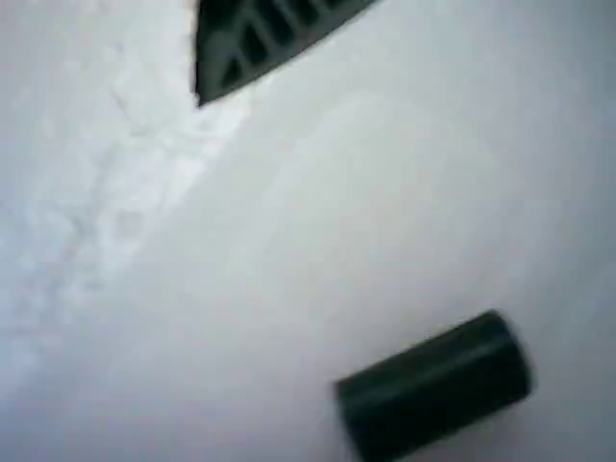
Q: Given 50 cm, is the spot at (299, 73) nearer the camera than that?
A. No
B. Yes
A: B. Yes
